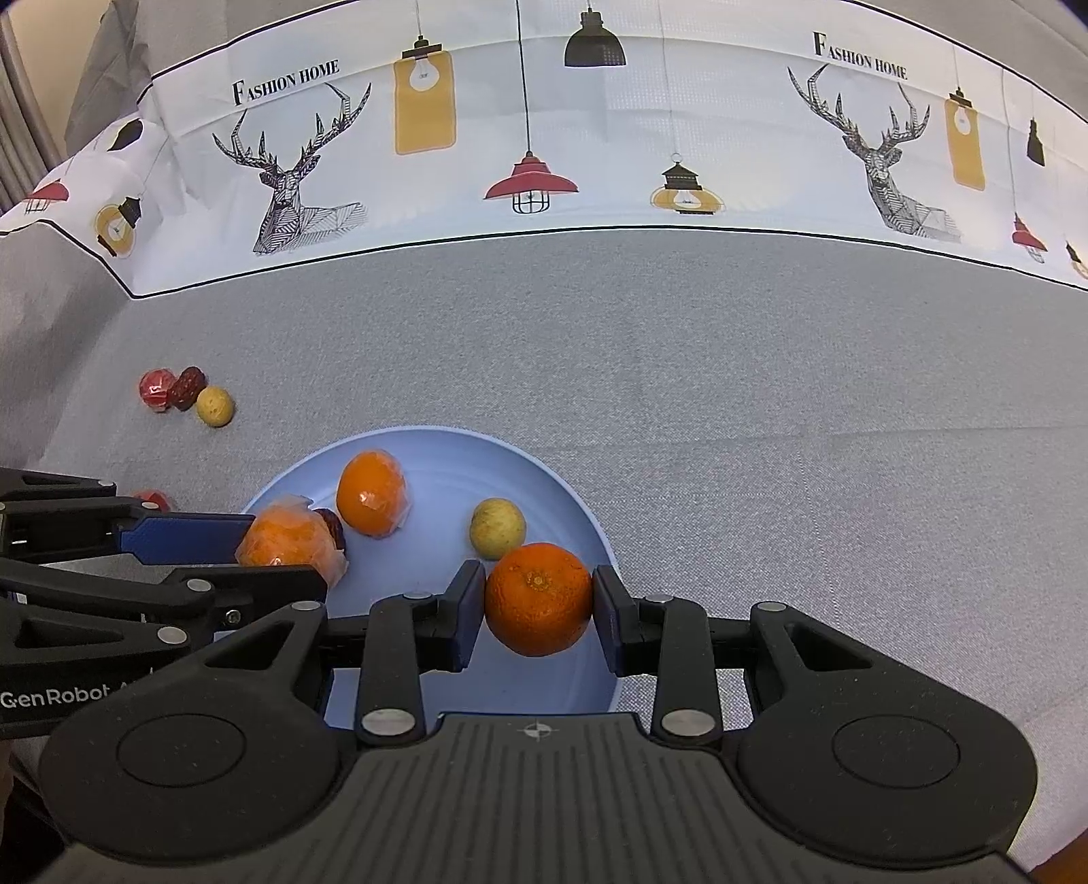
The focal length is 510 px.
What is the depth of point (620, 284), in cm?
33.8
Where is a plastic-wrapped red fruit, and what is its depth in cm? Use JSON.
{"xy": [156, 381], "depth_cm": 29.5}
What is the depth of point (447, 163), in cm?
41.5
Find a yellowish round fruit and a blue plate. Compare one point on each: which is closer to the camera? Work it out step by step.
Yellowish round fruit: at (496, 529), depth ≈ 21.7 cm
Blue plate: at (451, 468), depth ≈ 24.8 cm
Compare the depths: 21.7 < 24.8
Closer: yellowish round fruit
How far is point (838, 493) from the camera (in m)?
0.237
